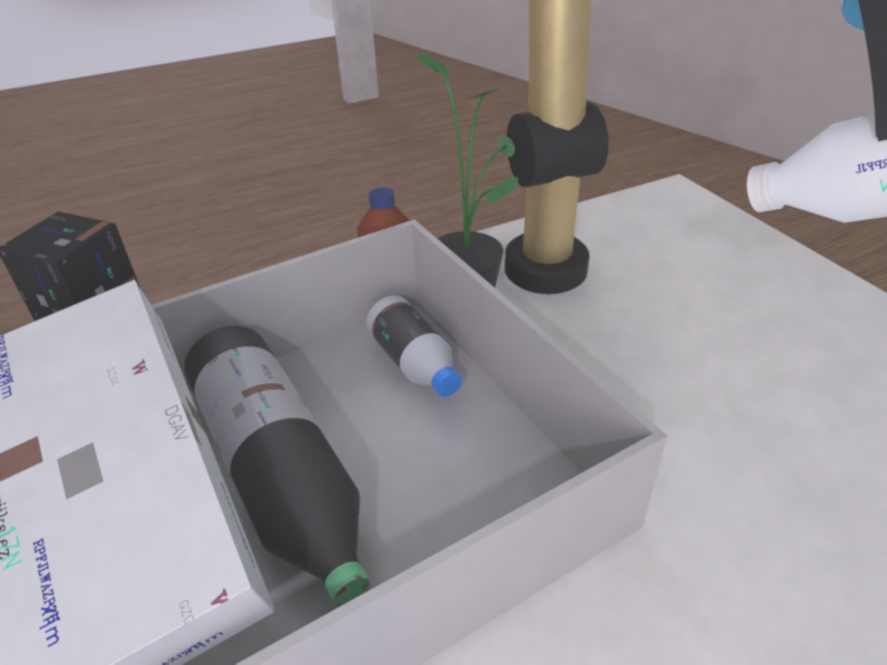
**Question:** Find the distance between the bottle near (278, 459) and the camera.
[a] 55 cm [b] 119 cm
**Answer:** [a] 55 cm

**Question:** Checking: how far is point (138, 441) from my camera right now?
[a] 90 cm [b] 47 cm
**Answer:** [b] 47 cm

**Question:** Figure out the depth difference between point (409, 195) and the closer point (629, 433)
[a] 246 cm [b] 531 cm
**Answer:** [a] 246 cm

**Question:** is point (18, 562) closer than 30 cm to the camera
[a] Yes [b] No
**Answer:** [b] No

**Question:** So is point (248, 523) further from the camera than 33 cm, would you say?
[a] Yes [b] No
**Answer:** [a] Yes

